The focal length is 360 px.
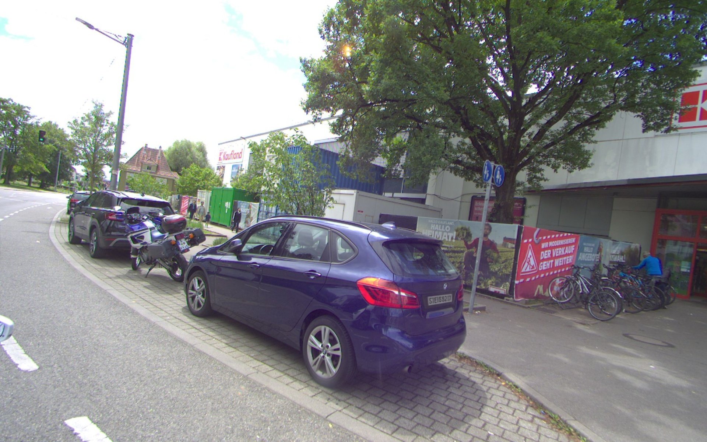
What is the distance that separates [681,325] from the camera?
920cm

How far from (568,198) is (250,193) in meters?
21.3

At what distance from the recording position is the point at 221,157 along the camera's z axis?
57.2 meters

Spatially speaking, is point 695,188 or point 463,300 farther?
point 695,188

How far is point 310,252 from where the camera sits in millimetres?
4422

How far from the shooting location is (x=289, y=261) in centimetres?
409

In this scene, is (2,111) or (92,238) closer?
(92,238)

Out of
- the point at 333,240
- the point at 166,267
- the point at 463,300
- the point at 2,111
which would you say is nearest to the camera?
the point at 333,240

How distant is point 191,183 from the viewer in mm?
47217

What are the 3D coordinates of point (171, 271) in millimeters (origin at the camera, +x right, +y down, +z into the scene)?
(-3647, 769, 7197)

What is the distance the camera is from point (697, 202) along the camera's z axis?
1641 centimetres

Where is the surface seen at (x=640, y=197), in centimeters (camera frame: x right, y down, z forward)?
(1412, -158, 1799)

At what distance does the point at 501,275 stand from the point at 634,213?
13.1 metres

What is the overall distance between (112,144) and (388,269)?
68.8ft

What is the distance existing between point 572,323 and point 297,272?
7.02 metres

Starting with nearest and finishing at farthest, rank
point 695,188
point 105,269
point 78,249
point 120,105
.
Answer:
point 105,269, point 78,249, point 695,188, point 120,105

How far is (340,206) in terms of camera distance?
1648 cm

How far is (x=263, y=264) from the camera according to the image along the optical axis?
14.2 ft

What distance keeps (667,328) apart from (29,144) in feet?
320

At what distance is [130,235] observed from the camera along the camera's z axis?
24.4ft

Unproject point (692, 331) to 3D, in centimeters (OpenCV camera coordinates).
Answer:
(803, 230, 864)

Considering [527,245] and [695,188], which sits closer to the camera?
[527,245]

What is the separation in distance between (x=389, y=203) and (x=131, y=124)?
14.3 meters
